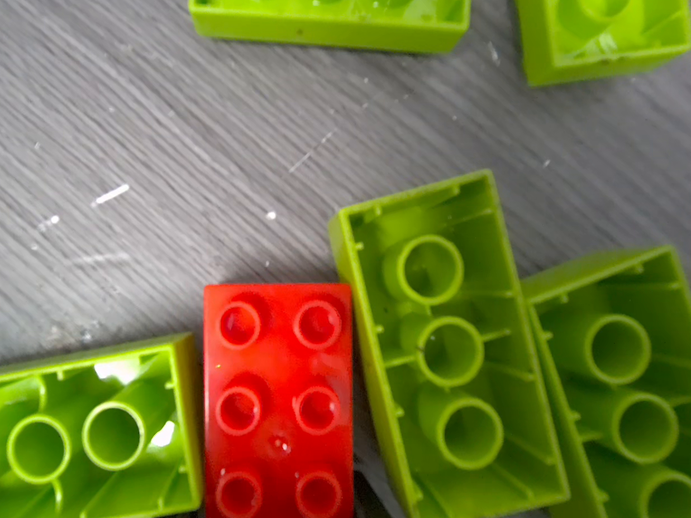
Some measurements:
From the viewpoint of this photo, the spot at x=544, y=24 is 99 millimetres away.
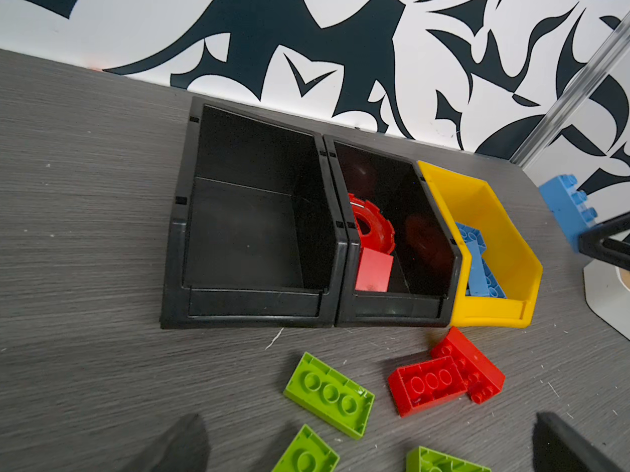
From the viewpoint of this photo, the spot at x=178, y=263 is 227 millimetres away.
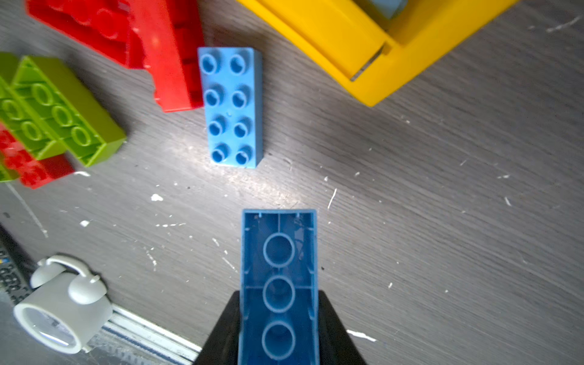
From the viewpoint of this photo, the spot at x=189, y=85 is 111 millimetres away.
